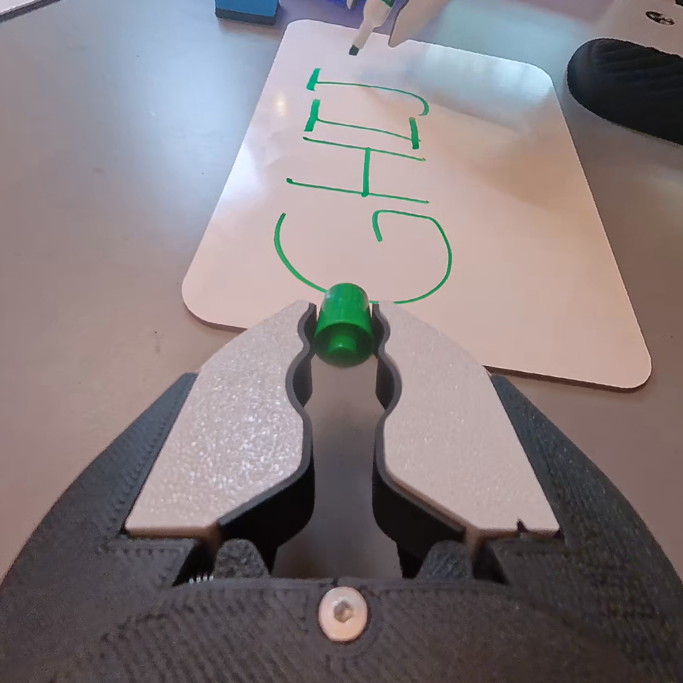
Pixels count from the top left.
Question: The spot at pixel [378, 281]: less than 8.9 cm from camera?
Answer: no

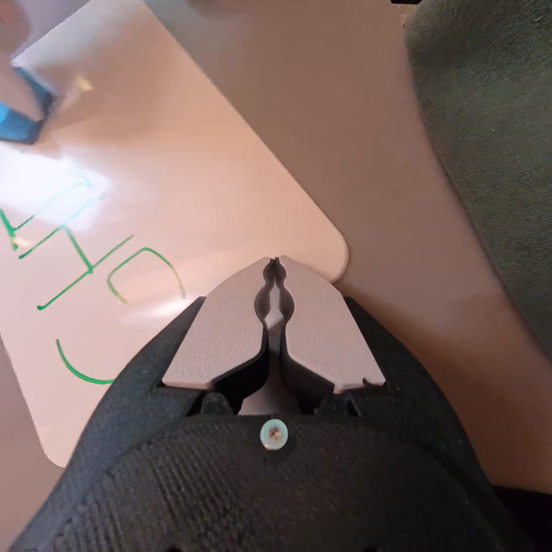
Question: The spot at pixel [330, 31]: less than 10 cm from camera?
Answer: no

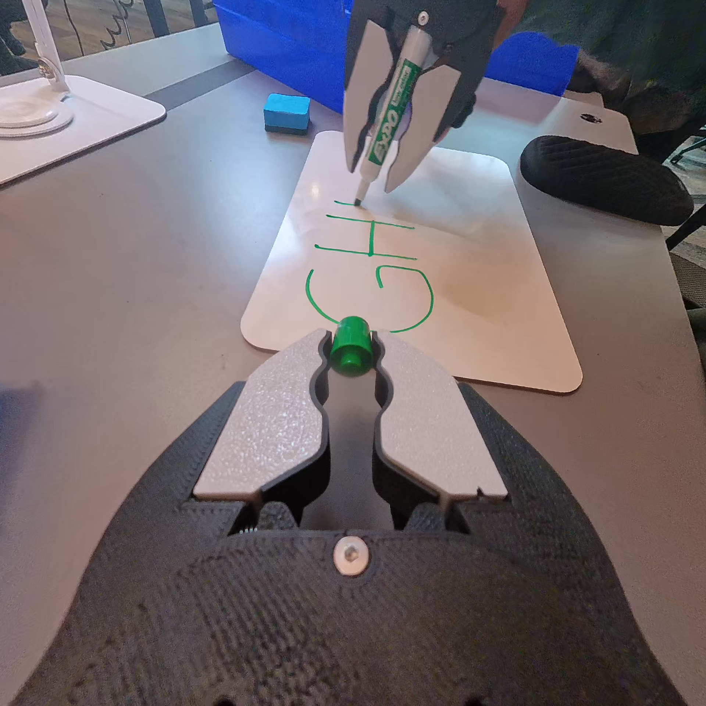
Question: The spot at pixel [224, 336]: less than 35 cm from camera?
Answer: yes

